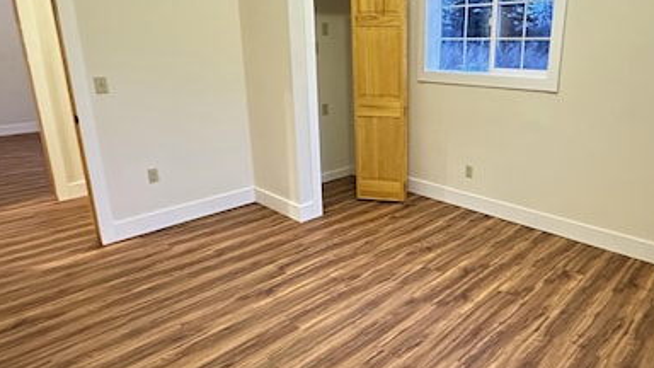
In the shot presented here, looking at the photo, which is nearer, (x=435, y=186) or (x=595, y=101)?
(x=595, y=101)

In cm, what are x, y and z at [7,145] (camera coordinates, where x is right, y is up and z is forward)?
(-427, 56, 700)

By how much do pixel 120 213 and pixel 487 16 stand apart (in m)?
3.22

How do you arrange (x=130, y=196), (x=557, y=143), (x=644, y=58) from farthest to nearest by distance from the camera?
(x=130, y=196) > (x=557, y=143) > (x=644, y=58)

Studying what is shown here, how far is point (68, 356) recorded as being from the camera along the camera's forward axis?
7.86 feet

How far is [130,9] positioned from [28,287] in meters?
1.90

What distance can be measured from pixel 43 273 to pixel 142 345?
1.22 metres

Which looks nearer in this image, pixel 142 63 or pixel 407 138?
pixel 142 63

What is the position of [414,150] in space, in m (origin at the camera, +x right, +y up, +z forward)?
(0.87, 0.32, 4.20)

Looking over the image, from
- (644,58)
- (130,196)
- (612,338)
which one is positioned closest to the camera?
(612,338)

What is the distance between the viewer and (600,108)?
2.74 metres

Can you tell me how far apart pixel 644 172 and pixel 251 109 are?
310 centimetres

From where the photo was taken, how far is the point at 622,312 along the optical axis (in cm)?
226

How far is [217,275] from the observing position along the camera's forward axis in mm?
3039

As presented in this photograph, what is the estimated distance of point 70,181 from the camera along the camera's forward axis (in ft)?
15.2

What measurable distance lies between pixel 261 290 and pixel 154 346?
2.06 ft

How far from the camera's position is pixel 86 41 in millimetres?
3257

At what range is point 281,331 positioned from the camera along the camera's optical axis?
7.92ft

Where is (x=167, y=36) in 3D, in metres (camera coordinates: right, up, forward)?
(-1.14, 1.10, 3.53)

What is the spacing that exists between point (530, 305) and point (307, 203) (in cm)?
195

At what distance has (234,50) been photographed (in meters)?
3.85

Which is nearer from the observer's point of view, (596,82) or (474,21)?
(596,82)

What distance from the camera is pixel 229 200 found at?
163 inches
